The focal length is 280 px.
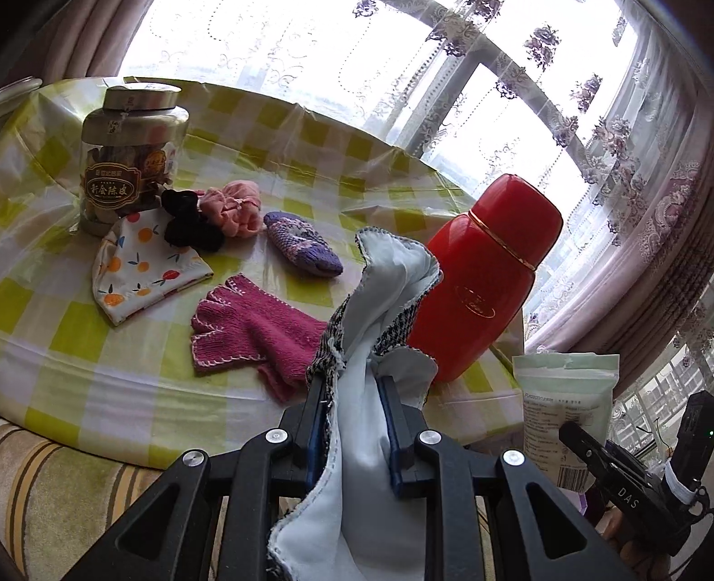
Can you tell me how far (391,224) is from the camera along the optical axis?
53.7 cm

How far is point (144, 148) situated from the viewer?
0.626 feet

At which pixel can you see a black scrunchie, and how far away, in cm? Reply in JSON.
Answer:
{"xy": [188, 223], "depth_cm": 25.1}

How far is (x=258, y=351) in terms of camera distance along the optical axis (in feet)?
0.72

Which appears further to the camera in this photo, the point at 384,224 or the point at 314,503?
the point at 384,224

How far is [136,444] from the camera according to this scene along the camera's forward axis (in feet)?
0.39

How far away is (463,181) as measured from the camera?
0.76 m

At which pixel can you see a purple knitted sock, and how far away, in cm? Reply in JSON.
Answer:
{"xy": [301, 250], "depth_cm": 32.0}

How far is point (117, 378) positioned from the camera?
14.2 cm

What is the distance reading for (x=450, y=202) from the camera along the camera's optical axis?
55.5 cm

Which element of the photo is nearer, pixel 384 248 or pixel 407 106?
pixel 384 248

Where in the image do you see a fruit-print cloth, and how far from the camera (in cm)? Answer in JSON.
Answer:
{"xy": [142, 268], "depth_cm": 22.1}

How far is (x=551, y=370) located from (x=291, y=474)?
0.23m

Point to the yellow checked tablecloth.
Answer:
(61, 313)

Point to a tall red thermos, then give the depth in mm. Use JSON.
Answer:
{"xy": [487, 277], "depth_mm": 231}

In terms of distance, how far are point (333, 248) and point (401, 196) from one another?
10.07 inches

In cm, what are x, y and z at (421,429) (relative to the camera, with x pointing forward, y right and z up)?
(8.0, 2.1, -4.4)

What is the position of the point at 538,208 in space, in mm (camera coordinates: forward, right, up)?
(206, 164, 76)

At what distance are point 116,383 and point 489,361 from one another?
46.8 centimetres

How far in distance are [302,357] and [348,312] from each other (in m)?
0.12

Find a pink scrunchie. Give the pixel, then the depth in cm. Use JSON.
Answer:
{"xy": [233, 208], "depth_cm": 29.1}

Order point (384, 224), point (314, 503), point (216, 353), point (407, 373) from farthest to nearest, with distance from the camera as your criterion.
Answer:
point (384, 224)
point (216, 353)
point (407, 373)
point (314, 503)

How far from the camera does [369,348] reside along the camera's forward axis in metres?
0.11
